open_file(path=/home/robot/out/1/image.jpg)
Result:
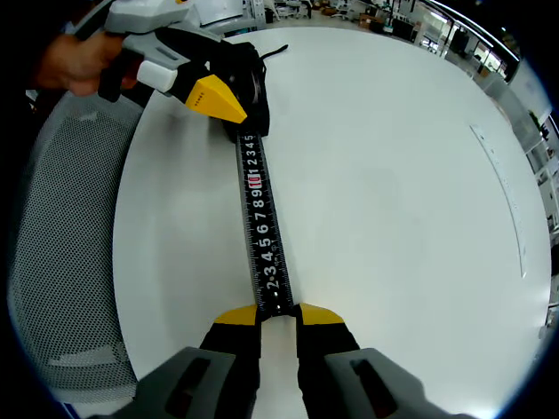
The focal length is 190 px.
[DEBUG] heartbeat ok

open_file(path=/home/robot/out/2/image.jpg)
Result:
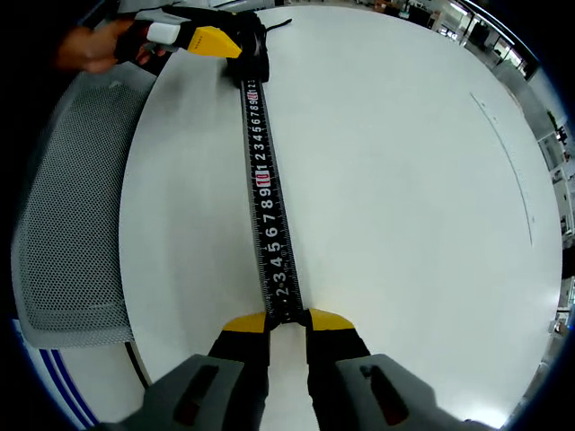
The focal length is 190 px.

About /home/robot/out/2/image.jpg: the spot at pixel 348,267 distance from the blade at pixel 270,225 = 6.3 cm.
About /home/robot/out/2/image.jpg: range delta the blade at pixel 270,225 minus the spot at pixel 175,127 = -4.4 cm.
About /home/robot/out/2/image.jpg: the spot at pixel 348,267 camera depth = 13.2 cm.
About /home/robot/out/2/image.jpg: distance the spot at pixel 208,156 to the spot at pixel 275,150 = 6.3 cm.
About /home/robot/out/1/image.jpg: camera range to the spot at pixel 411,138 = 17.2 cm.
